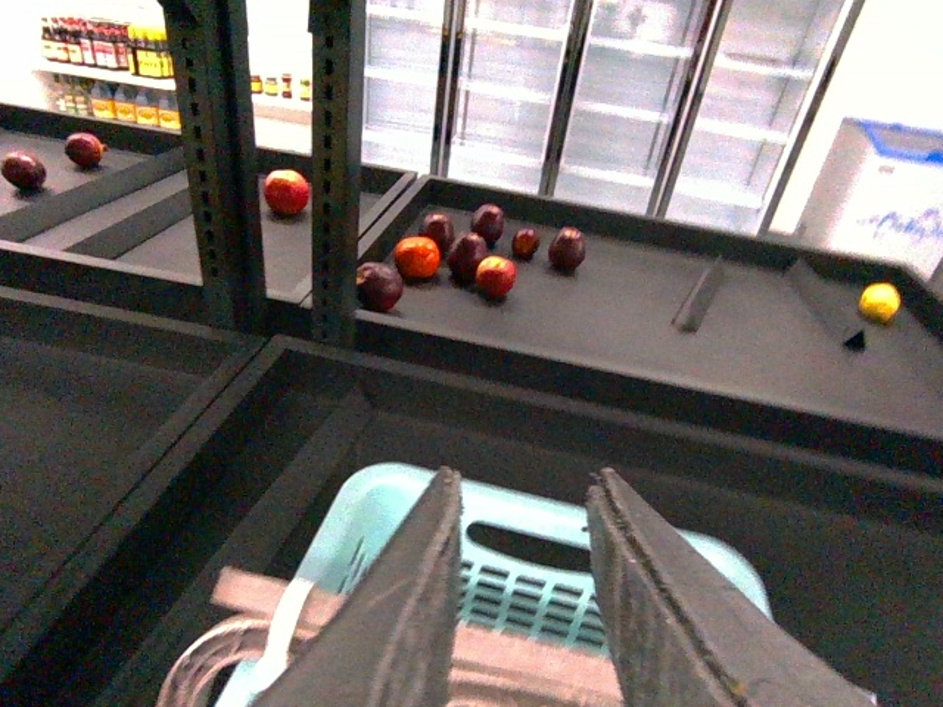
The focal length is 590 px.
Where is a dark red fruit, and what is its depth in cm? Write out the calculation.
Location: (489, 217)
Edges: (477, 210), (502, 235)
Size in the image = √((502 − 477)² + (235 − 210)²) = 35 px
Physical size ≈ 7.3 cm
Depth = focal length × physical size / size in the image = 590 × 7.3 / 35 = 123.1 cm
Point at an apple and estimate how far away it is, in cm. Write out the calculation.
Location: (495, 276)
Edges: (496, 257), (496, 298)
Size in the image = 298 − 257 = 41 px
Physical size ≈ 7.2 cm
Depth = focal length × physical size / size in the image = 590 × 7.2 / 41 = 103.6 cm
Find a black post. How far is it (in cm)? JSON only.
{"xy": [208, 30], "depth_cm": 59.6}
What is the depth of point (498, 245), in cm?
128.3
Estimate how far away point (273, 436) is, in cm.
71.1
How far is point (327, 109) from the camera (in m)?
0.638
